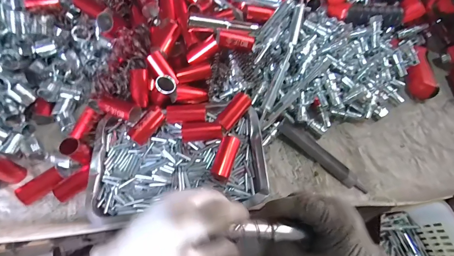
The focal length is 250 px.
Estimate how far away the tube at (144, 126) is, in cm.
38.1
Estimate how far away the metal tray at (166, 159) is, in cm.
38.6
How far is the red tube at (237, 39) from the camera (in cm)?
41.5
